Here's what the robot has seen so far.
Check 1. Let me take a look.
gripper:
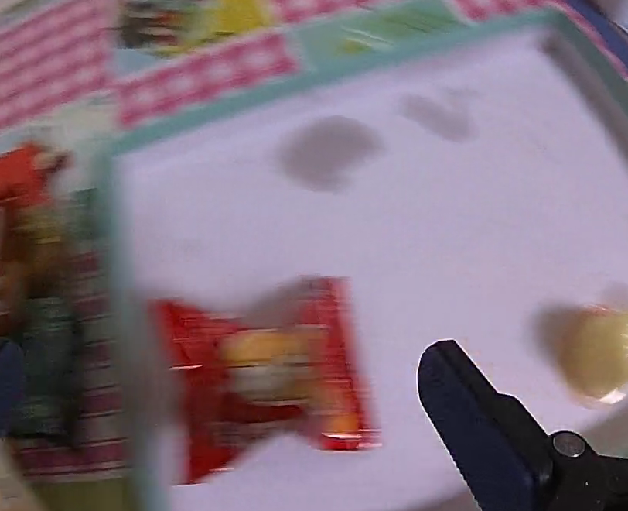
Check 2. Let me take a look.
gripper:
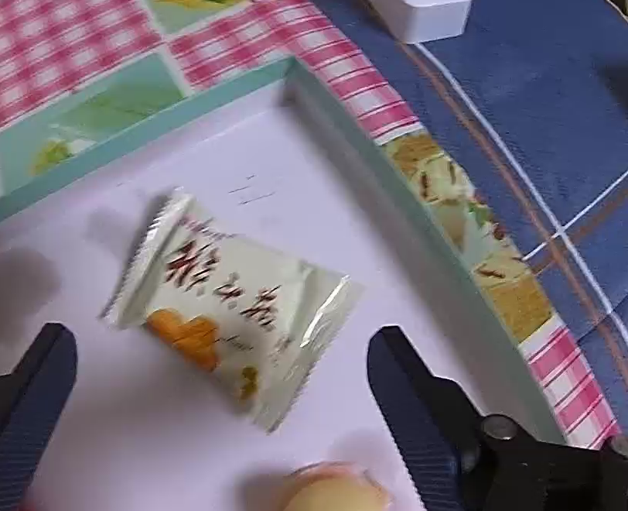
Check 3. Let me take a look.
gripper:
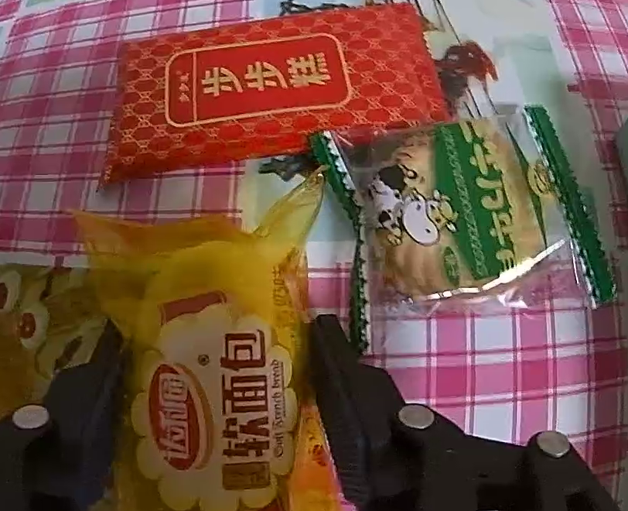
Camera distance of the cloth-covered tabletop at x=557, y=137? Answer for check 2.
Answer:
Approximately 23.3 cm
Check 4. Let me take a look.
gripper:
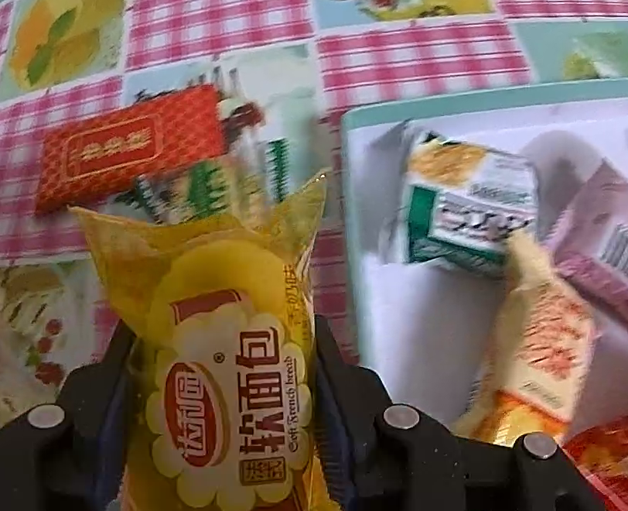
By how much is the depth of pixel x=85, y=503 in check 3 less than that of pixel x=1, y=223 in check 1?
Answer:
14.0 cm
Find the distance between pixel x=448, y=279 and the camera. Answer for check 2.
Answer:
Approximately 18.7 cm
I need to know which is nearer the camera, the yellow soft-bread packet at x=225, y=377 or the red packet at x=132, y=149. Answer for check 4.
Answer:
The yellow soft-bread packet
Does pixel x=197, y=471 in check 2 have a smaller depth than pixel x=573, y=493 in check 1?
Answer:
No
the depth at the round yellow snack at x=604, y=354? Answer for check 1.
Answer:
Approximately 17.9 cm
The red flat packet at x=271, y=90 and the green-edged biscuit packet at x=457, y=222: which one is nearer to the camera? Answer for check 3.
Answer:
The green-edged biscuit packet
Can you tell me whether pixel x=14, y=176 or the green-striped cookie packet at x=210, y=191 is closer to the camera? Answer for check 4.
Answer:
The green-striped cookie packet at x=210, y=191
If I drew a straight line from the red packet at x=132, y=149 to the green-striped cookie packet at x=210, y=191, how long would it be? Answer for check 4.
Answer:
Approximately 6.2 cm
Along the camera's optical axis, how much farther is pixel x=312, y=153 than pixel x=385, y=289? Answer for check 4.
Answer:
Approximately 3.2 cm
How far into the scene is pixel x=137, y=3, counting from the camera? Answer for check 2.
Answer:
Approximately 26.7 cm
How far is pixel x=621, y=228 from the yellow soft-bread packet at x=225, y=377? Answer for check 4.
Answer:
Approximately 16.9 cm
